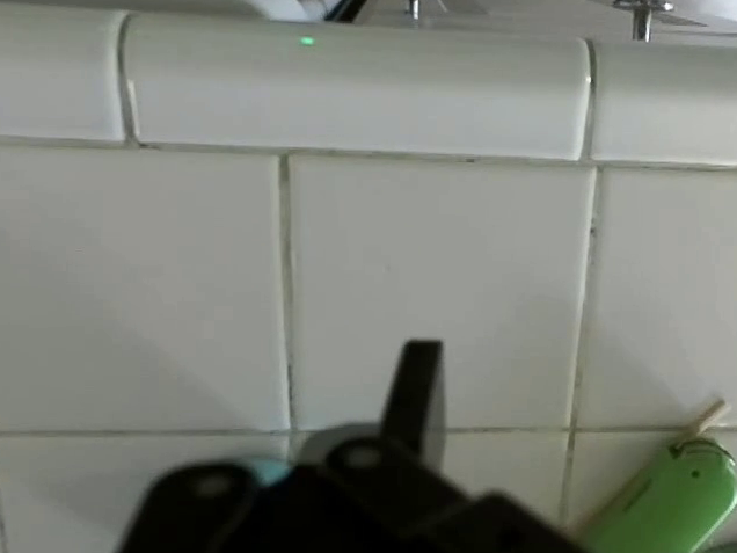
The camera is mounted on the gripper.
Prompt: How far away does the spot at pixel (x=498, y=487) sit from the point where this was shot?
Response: 34.5 centimetres

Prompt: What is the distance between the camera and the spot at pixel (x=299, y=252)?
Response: 31.1 centimetres

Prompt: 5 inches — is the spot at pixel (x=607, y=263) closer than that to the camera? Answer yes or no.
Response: no

